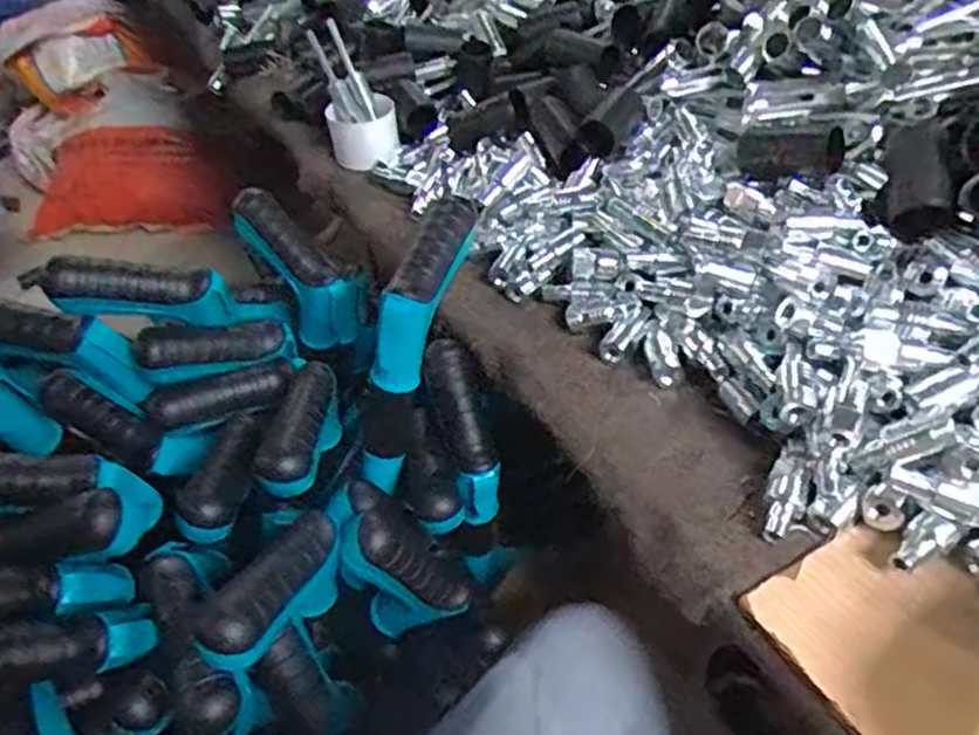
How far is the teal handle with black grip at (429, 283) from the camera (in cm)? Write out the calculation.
Edges: (455, 196), (382, 391)
Real size ≈ 13.6 cm
Apparent size = √((455 - 382)² + (391 - 196)²) = 208 px
Focal length ≈ 770 px
Distance = focal length × real size / apparent size = 770 × 13.6 / 208 = 50.3 cm
